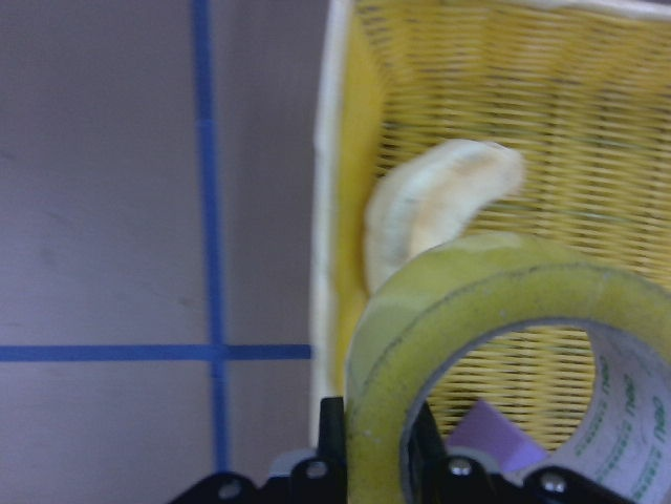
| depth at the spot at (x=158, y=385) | 30cm |
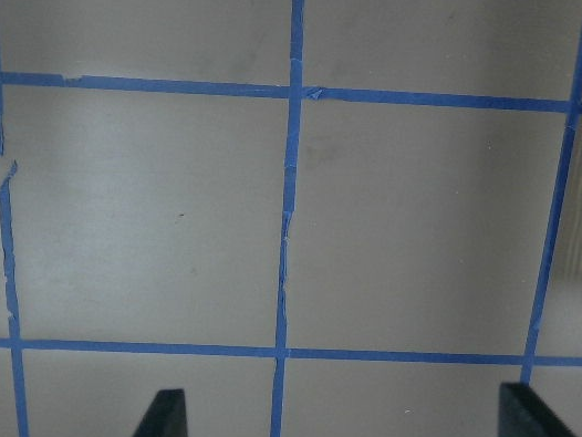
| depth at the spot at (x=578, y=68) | 42cm |
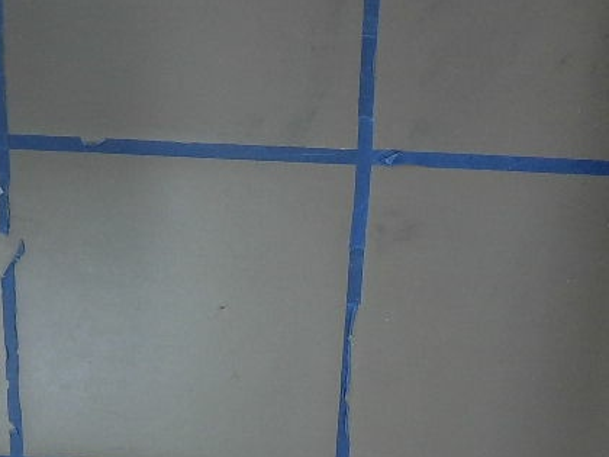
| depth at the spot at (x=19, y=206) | 47cm |
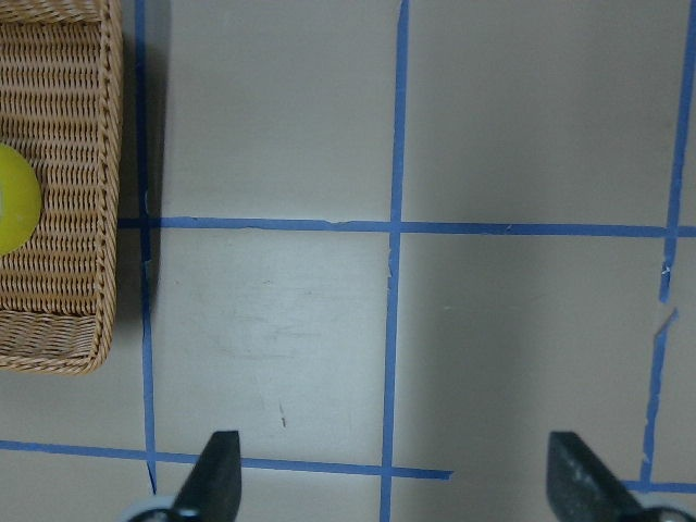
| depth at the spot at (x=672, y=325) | 45cm |
